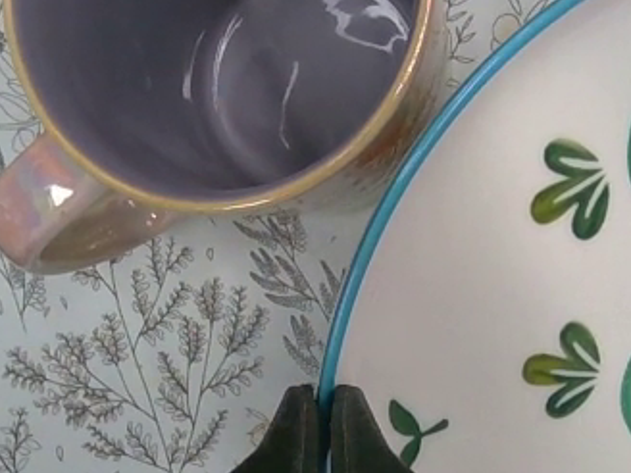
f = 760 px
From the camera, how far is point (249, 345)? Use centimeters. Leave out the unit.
26.9
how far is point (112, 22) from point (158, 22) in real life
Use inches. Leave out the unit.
1.1
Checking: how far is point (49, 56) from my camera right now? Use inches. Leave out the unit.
6.3
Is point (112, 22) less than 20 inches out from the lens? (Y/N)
Y.
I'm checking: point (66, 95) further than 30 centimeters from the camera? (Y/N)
N.
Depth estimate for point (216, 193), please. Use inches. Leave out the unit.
6.0
